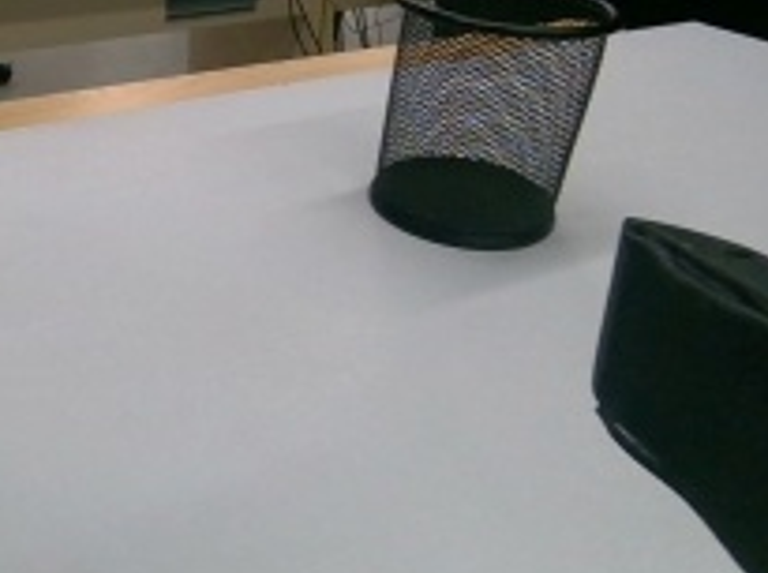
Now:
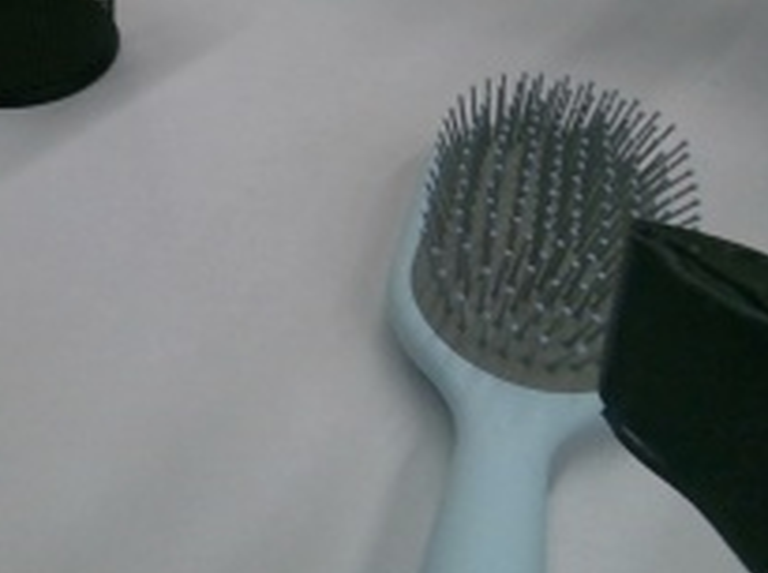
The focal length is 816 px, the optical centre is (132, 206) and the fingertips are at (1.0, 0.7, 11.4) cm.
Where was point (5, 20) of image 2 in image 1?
[457, 180]
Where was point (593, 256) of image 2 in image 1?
out of view
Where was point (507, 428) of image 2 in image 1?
out of view
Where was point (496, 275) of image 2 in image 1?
out of view
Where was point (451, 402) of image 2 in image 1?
out of view
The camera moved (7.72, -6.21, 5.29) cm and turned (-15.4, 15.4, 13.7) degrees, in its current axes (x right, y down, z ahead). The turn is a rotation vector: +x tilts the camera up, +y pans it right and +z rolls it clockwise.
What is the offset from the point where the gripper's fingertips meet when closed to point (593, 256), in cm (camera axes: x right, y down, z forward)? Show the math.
In image 1: out of view, so can't triangulate
Depth ≈ 19.6 cm
Right of the camera = (x - centre x) · depth / focal length = (593 - 132) · 19.6 / 816 = 11.1 cm
Down from the camera = (y - centre y) · depth / focal length = (256 - 206) · 19.6 / 816 = 1.2 cm
Offset = (right, down, depth) - fingertips = (11.1, 1.2, 19.6) - (1.0, 0.7, 11.4) = (10.1, 0.5, 8.2) cm
Between the fingers? no
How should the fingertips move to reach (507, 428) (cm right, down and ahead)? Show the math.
In image 1: out of view, so can't triangulate
Depth ≈ 18.8 cm
Right of the camera = (x - centre x) · depth / focal length = (507 - 132) · 18.8 / 816 = 8.6 cm
Down from the camera = (y - centre y) · depth / focal length = (428 - 206) · 18.8 / 816 = 5.1 cm
Offset = (right, down, depth) - fingertips = (8.6, 5.1, 18.8) - (1.0, 0.7, 11.4) = (7.6, 4.4, 7.4) cm
Between the fingers? no
